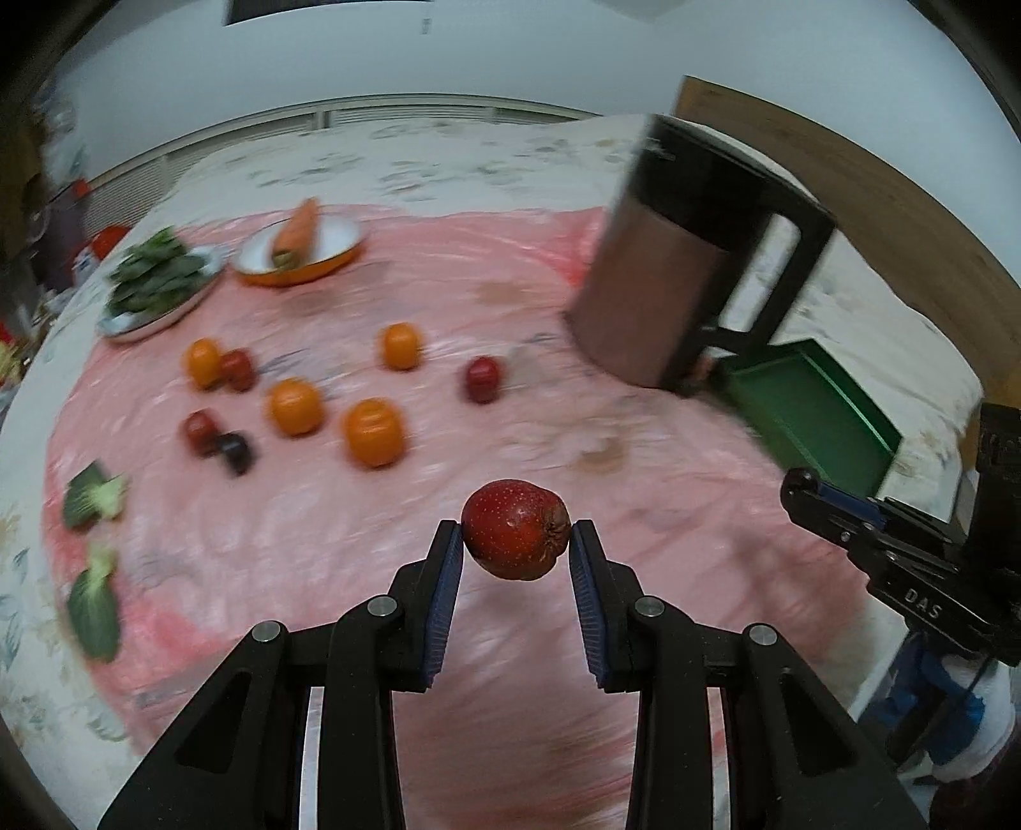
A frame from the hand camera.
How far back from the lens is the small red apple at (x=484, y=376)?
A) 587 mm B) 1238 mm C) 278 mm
C
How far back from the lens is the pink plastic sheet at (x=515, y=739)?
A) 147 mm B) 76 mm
A
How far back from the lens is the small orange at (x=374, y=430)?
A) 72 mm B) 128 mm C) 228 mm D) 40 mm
C
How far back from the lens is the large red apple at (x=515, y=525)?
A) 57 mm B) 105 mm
B
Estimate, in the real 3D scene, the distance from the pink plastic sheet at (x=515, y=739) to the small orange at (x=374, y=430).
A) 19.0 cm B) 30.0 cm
A
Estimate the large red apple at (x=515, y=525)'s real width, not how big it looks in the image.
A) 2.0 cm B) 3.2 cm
B
